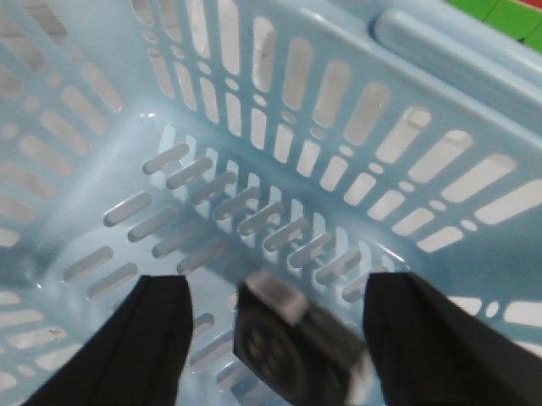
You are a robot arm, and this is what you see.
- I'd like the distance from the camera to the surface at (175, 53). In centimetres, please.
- Depth: 24.8 cm.
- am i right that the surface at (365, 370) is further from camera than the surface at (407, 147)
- No
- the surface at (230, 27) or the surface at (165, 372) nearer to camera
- I'd say the surface at (165, 372).
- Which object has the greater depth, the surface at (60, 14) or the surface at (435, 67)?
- The surface at (60, 14), by depth.
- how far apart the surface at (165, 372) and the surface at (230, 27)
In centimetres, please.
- Estimated: 16.1 cm.
